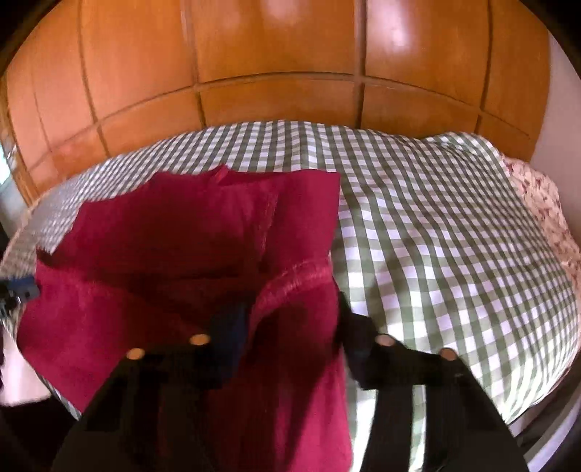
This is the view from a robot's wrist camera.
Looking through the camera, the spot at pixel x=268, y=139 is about 40.2 cm away.
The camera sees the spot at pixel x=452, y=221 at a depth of 25.8 cm.
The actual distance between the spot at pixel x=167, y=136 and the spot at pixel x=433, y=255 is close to 65.5 cm.
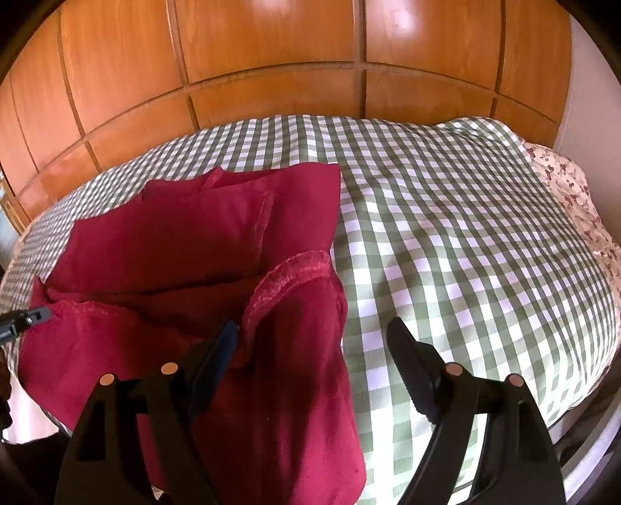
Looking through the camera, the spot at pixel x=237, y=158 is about 35.1 cm away.
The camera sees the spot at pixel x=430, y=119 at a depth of 46.2 cm.
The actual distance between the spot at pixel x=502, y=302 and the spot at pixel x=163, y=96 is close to 70.5 cm.
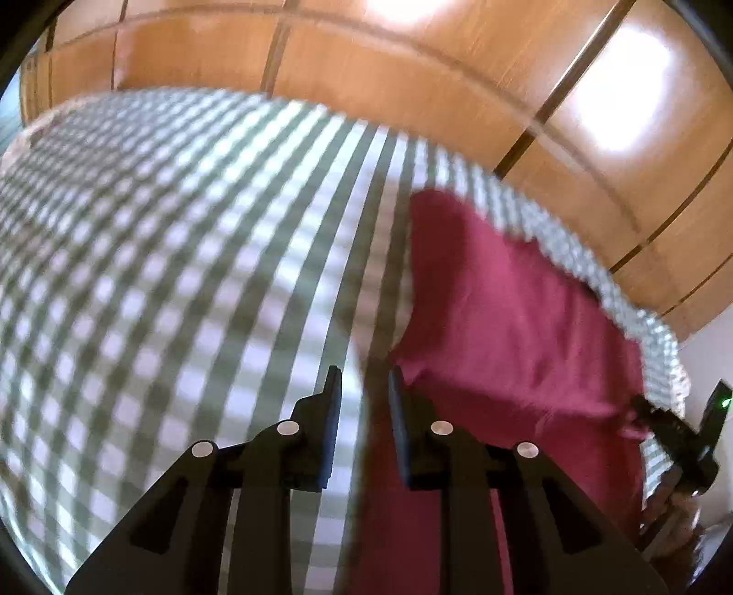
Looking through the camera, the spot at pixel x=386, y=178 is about 26.4 cm away.
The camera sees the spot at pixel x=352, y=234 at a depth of 21.1 cm.
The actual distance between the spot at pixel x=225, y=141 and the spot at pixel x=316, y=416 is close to 26.1 cm.
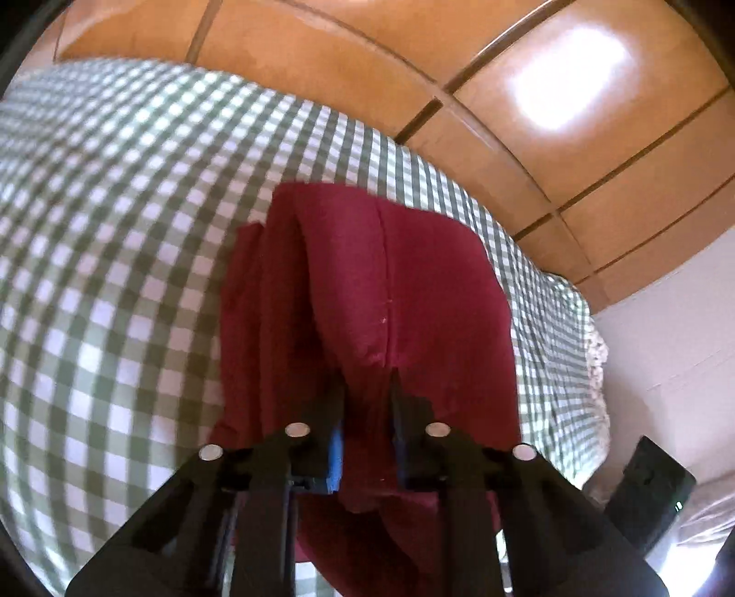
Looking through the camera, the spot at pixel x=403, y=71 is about 29.8 cm away.
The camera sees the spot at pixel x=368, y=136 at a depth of 36.7 cm.
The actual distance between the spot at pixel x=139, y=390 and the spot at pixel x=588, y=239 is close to 87.8 cm.
